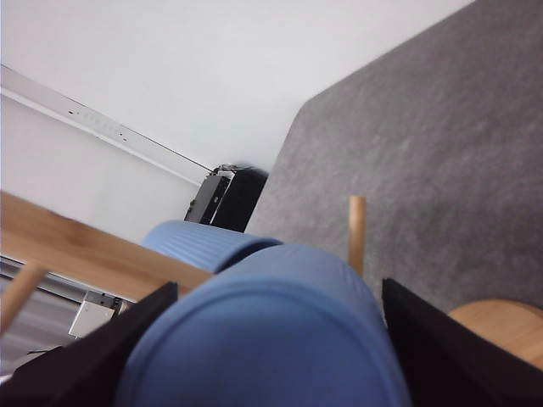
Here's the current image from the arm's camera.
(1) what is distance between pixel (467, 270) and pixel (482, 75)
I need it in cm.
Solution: The actual distance between pixel (467, 270) and pixel (482, 75) is close to 23.8 centimeters.
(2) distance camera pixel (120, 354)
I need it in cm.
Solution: From the lens, pixel (120, 354) is about 8.5 centimeters away.
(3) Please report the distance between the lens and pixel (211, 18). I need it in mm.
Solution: The estimated depth of pixel (211, 18) from the camera is 846 millimeters.
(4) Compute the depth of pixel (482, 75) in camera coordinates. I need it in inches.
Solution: The distance from the camera to pixel (482, 75) is 17.5 inches.
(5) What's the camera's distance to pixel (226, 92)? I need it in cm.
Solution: The range from the camera to pixel (226, 92) is 113.4 centimeters.
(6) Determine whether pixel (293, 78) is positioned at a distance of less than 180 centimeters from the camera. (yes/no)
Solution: yes
